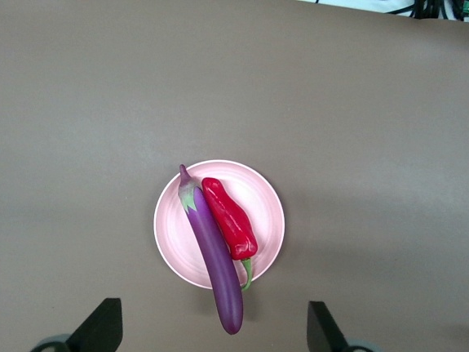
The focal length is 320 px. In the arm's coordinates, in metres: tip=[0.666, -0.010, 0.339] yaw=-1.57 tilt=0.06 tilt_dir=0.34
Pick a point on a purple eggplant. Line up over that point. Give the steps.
Purple eggplant: at (220, 269)
Going straight down, the gripper lands at: (232, 235)
Gap right in the image ≈ -0.017 m
Gap up in the image ≈ -0.045 m
Image right, in the arm's axes = (cos(yaw), sin(yaw)) = (cos(-1.57), sin(-1.57)) = (0.001, -1.000)
Image up, in the arm's axes = (-sin(yaw), cos(yaw)) = (1.000, 0.001)
Move = gap right · image right + gap up · image up = -0.017 · (0.001, -1.000) + (-0.045) · (1.000, 0.001) = (-0.045, 0.017) m
Goal = tip + move = (0.666, -0.010) + (-0.045, 0.017) = (0.621, 0.007) m
Distance to move = √((-0.045)² + 0.017²) = 0.048 m
Lined up before moving (within 0.02 m)? 0.048 ≥ 0.02, so no
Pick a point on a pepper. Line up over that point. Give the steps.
Pepper: at (233, 220)
Going straight down, the gripper lands at: (232, 235)
Gap right in the image ≈ 0.002 m
Gap up in the image ≈ 0.021 m
Image right, in the arm's axes = (cos(yaw), sin(yaw)) = (cos(-1.57), sin(-1.57)) = (0.001, -1.000)
Image up, in the arm's axes = (-sin(yaw), cos(yaw)) = (1.000, 0.001)
Move = gap right · image right + gap up · image up = 0.002 · (0.001, -1.000) + 0.021 · (1.000, 0.001) = (0.021, -0.002) m
Goal = tip + move = (0.666, -0.010) + (0.021, -0.002) = (0.687, -0.012) m
Distance to move = √(0.021² + (-0.002)²) = 0.021 m
Lined up before moving (within 0.02 m)? 0.021 ≥ 0.02, so no
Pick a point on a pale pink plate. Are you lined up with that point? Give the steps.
Pale pink plate: at (245, 185)
Going straight down, the gripper lands at: (232, 235)
Gap right in the image ≈ 0.021 m
Gap up in the image ≈ 0.072 m
Image right, in the arm's axes = (cos(yaw), sin(yaw)) = (cos(-1.57), sin(-1.57)) = (0.001, -1.000)
Image up, in the arm's axes = (-sin(yaw), cos(yaw)) = (1.000, 0.001)
Move = gap right · image right + gap up · image up = 0.021 · (0.001, -1.000) + 0.072 · (1.000, 0.001) = (0.072, -0.021) m
Goal = tip + move = (0.666, -0.010) + (0.072, -0.021) = (0.738, -0.031) m
Distance to move = √(0.072² + (-0.021)²) = 0.075 m
Lined up (within 0.02 m)? 0.075 ≥ 0.02, so no
